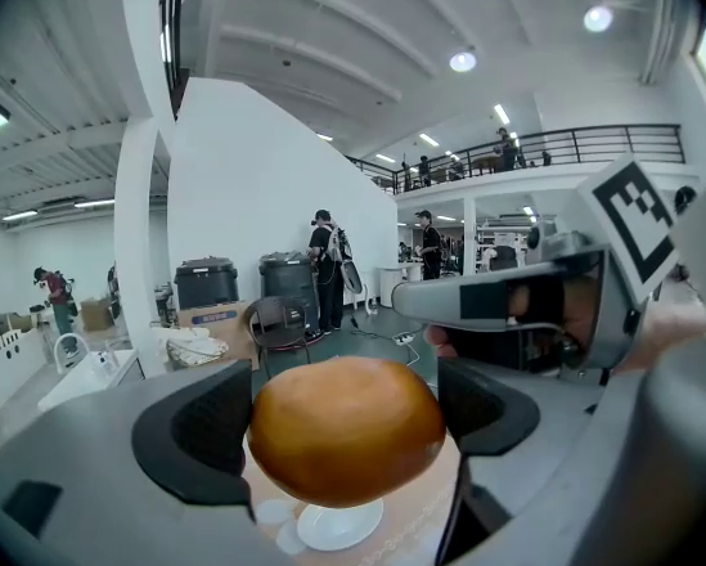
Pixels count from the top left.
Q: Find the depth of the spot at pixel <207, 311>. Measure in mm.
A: 1302 mm
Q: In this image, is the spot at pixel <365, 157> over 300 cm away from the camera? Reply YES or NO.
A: YES
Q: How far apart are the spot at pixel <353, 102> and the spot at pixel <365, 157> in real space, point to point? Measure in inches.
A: 85.9 in
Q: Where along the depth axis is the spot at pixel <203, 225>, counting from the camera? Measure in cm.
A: 181.8 cm
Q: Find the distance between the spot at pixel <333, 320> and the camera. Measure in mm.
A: 2470 mm
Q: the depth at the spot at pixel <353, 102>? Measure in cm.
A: 468.4 cm
